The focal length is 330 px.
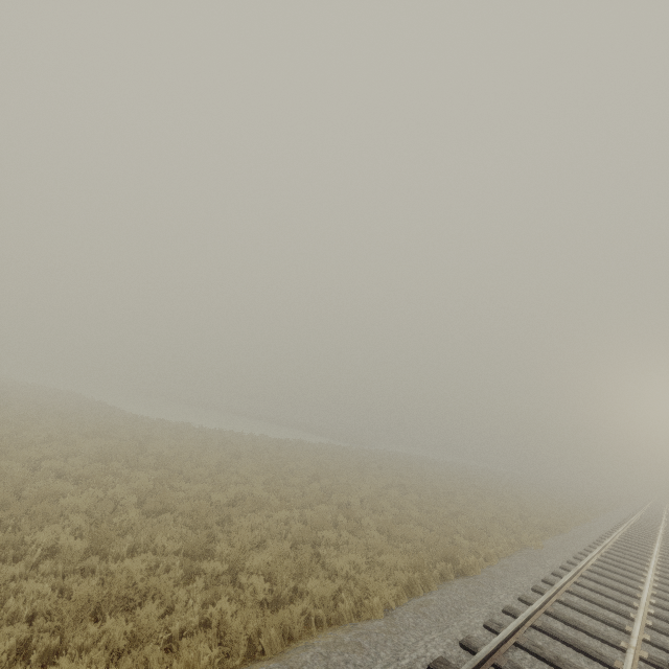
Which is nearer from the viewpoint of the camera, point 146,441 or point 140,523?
point 140,523

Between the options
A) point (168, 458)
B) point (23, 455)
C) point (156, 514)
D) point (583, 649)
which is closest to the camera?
point (583, 649)

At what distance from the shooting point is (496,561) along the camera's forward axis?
10664mm

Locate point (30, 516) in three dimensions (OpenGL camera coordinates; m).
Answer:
(-7.06, -4.24, -7.78)

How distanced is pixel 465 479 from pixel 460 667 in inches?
1196

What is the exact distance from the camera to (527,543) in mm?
13602

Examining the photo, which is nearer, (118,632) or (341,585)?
(118,632)

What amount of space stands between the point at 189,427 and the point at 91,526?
21.5 metres

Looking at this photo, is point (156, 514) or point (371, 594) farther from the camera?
point (156, 514)

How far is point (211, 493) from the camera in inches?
443

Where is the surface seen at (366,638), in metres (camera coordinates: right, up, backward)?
(0.53, -5.09, -5.61)

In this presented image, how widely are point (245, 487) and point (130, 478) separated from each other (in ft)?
13.3

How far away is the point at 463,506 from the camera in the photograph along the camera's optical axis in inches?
778

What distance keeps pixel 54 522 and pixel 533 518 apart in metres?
21.2

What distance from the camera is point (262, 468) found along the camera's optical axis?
18797 millimetres

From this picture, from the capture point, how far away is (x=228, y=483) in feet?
46.7

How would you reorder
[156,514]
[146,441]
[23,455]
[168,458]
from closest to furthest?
[156,514] → [23,455] → [168,458] → [146,441]

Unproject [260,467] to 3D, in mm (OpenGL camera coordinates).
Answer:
(-3911, -7072, -17750)

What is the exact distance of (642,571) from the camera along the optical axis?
12344 millimetres
